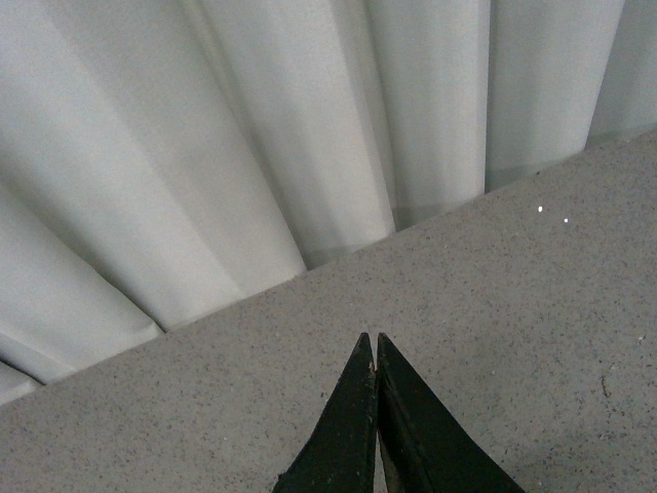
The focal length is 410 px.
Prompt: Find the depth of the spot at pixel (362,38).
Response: 33.4 centimetres

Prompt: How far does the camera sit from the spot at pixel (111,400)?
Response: 39.5 centimetres

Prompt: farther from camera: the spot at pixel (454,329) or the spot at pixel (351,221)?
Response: The spot at pixel (351,221)

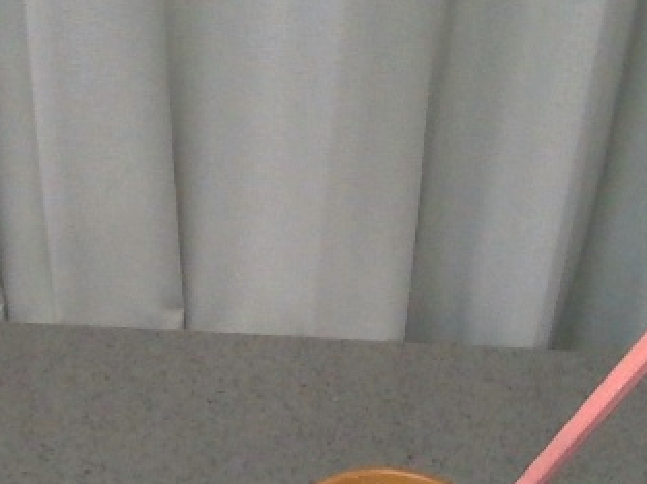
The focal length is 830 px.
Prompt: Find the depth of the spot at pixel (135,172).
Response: 55.9 centimetres

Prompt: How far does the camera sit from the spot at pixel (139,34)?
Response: 51.8 centimetres

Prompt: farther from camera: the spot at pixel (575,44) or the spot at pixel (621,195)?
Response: The spot at pixel (621,195)

